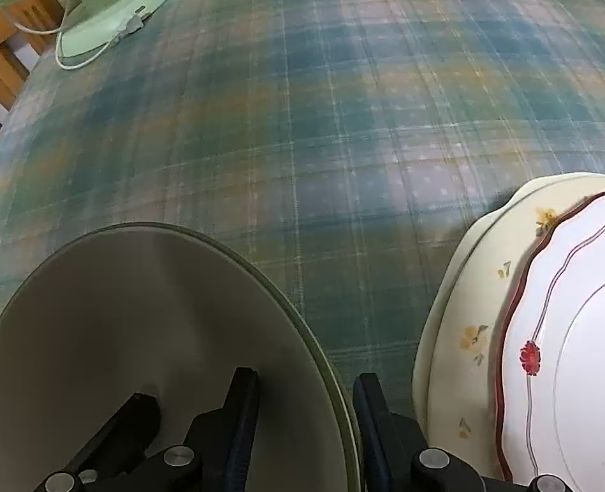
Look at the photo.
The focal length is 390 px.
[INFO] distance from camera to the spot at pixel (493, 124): 0.220 m
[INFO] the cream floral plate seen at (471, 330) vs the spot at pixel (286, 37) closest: the cream floral plate seen at (471, 330)
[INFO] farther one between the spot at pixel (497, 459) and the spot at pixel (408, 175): the spot at pixel (408, 175)
